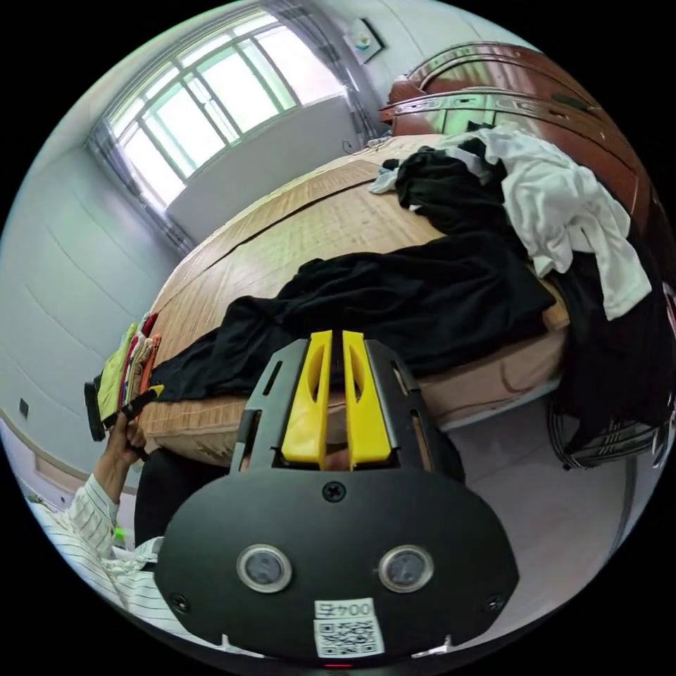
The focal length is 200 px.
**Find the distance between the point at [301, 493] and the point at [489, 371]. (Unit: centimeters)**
26.8 cm

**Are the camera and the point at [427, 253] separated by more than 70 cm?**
Nope

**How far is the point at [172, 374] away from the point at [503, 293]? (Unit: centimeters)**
86.0 cm

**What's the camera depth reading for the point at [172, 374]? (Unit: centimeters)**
51.4 cm

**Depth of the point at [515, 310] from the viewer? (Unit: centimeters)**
19.8 cm

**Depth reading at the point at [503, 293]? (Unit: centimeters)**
22.2 cm

